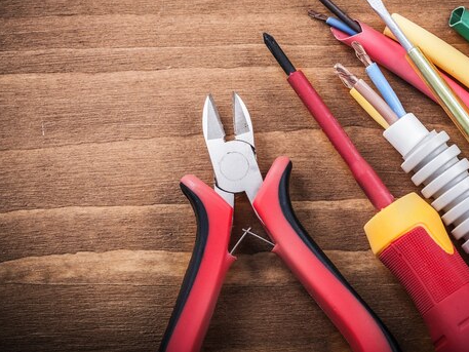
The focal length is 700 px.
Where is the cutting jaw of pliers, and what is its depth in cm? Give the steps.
Location: (232, 152)
Edge pixels: (210, 95), (251, 203)
Size in the image = sqrt((251 - 210)^2 + (203 - 95)^2) = 116 px
Physical size: about 4.1 cm
Depth = focal length * physical size / size in the image = 700 * 4.1 / 116 = 24.7 cm
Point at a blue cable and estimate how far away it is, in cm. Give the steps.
Location: (385, 88)
Edge pixels: (368, 65), (402, 116)
Size in the image = sqrt((402 - 368)^2 + (116 - 65)^2) = 61 px
Physical size: about 2.3 cm
Depth = focal length * physical size / size in the image = 700 * 2.3 / 61 = 26.4 cm
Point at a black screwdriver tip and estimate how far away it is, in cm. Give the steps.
Location: (278, 53)
Edge pixels: (263, 33), (291, 72)
Size in the image = sqrt((291 - 263)^2 + (72 - 33)^2) = 48 px
Physical size: about 1.8 cm
Depth = focal length * physical size / size in the image = 700 * 1.8 / 48 = 26.2 cm
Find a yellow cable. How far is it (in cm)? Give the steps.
Location: (368, 108)
Edge pixels: (350, 89), (387, 127)
Size in the image = sqrt((387 - 350)^2 + (127 - 89)^2) = 53 px
Physical size: about 2.0 cm
Depth = focal length * physical size / size in the image = 700 * 2.0 / 53 = 26.4 cm
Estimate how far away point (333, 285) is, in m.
0.234
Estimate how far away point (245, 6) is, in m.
0.283
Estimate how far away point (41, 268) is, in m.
0.254
